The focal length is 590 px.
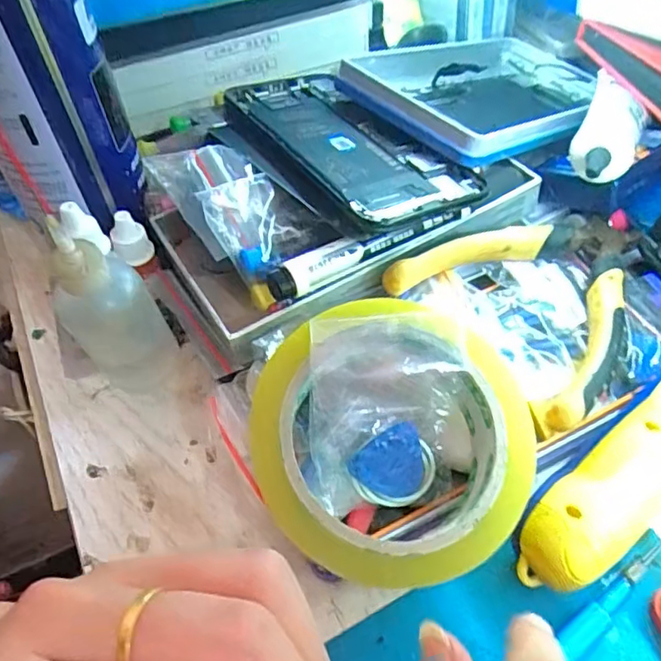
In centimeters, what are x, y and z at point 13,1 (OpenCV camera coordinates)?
(-12.4, -12.9, 23.9)

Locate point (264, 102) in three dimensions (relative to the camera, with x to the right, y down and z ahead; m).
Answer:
(-0.035, -0.122, 0.320)

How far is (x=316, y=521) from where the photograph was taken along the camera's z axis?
0.194 metres

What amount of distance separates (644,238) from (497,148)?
0.094 meters

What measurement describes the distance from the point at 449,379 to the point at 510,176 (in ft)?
0.426

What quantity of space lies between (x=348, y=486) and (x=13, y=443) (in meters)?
0.620

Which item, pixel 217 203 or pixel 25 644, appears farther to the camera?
pixel 217 203

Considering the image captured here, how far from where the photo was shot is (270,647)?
133mm

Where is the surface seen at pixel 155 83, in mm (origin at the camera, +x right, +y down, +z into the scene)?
(-102, -145, 354)

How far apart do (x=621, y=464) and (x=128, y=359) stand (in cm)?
20.3

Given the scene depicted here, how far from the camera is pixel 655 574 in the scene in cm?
22.1

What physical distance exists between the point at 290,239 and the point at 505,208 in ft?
0.360

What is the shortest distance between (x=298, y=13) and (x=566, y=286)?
0.237m

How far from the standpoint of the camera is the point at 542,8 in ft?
1.346

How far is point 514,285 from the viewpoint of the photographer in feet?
0.952

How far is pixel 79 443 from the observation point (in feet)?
0.898

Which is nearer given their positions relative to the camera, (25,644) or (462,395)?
(25,644)

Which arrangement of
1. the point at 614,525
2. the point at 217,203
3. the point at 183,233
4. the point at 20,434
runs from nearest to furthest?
the point at 614,525
the point at 217,203
the point at 183,233
the point at 20,434

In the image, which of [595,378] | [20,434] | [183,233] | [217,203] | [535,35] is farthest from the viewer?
[20,434]

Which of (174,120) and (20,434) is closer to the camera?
(174,120)

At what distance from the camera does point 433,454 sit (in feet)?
0.739

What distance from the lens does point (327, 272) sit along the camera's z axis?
25.1cm

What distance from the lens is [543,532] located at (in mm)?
205
